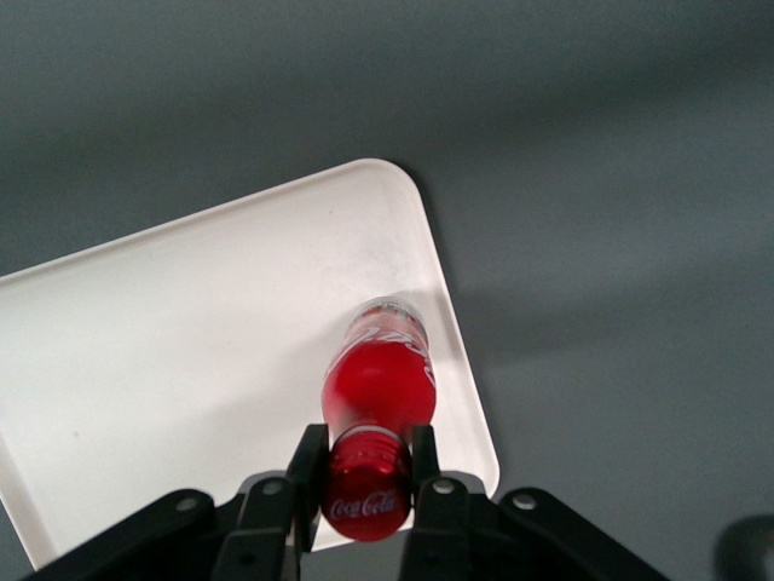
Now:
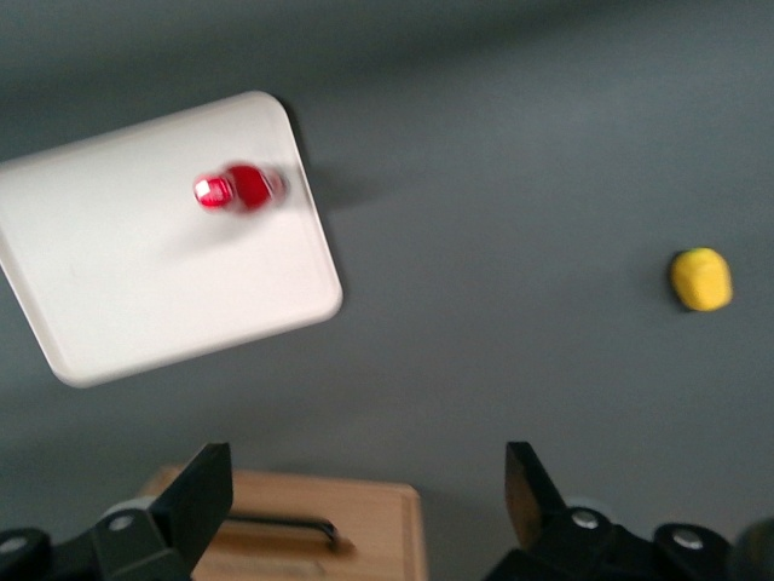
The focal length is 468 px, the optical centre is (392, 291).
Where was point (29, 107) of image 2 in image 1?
[13, 193]
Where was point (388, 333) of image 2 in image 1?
hidden
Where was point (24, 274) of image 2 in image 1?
[5, 442]
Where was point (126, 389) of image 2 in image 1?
out of view
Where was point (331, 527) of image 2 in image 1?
out of view
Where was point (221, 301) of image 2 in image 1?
hidden
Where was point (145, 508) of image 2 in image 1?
on the gripper
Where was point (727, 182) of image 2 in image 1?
out of view
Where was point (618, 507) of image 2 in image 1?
out of view
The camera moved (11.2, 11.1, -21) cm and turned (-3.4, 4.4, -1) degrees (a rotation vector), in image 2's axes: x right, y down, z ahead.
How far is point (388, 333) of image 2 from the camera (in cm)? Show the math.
In image 1: hidden, so can't triangulate
Estimated depth ≈ 58.2 cm
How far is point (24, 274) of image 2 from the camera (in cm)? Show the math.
In image 1: (5, 442)
Lens distortion: small
With the camera's turn undone = (5, 442) rotated by (3.4, -4.4, 1) degrees = (-55, 414)
Parallax in y = 414 - 274 = 140 px
Pixels from centre = 414 - 291 = 123 px
Depth = (focal length · move down - pixels from centre · move ahead) / parallax = (468 · 11.1 - 123 · (-21)) / 140 = (5194.8 - (-2583)) / 140 = 7777.8 / 140 = 55.6 cm
